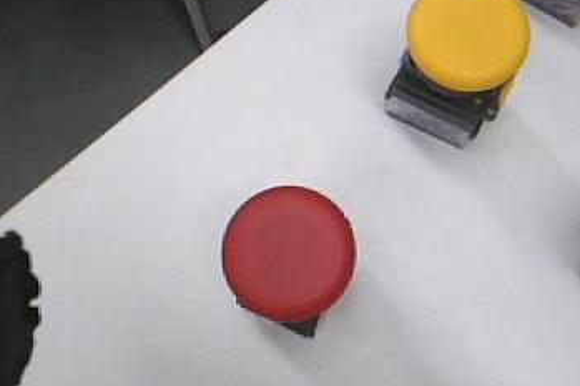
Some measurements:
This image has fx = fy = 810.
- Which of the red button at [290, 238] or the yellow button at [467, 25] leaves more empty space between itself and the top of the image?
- the red button
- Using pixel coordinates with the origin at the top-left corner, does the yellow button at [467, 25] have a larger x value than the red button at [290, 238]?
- yes
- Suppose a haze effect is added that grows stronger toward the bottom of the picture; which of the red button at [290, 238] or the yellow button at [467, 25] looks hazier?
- the red button
